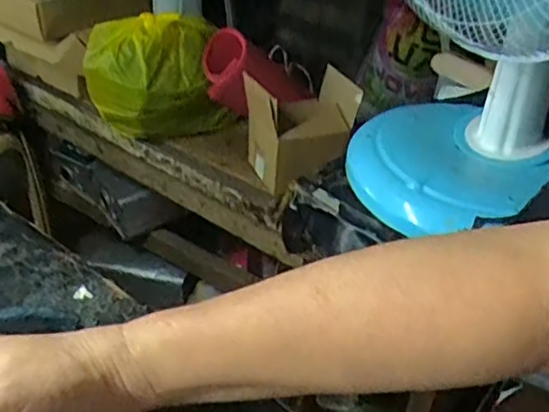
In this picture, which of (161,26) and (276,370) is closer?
(276,370)

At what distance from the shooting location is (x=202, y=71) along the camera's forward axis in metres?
1.151

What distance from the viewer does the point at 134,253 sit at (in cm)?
142.7

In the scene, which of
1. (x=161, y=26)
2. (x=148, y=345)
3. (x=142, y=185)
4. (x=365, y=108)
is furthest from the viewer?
(x=365, y=108)

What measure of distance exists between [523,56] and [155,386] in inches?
16.42

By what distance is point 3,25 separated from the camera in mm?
1246

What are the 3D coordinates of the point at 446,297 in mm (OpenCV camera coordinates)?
(81, 43, 289)

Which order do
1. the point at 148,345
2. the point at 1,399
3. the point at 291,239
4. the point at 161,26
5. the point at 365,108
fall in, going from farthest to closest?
1. the point at 365,108
2. the point at 161,26
3. the point at 291,239
4. the point at 148,345
5. the point at 1,399

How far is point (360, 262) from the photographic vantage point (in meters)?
0.308

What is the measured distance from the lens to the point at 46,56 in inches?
48.19

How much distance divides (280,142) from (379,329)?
714mm

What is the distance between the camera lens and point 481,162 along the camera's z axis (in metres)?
0.707

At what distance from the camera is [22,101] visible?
145.8 cm

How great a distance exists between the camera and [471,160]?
71.2cm

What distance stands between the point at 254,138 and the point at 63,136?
1.743 feet

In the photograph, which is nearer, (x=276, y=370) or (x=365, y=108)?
(x=276, y=370)

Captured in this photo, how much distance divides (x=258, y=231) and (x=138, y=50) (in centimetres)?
37.3

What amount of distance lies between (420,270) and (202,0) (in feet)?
7.412

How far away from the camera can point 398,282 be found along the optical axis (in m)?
0.297

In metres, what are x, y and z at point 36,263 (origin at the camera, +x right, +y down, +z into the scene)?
(-0.175, 0.043, 0.464)

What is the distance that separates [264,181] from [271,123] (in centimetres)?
11.0

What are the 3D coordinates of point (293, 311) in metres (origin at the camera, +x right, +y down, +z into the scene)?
(0.009, 0.051, 0.304)

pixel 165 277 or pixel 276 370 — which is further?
pixel 165 277
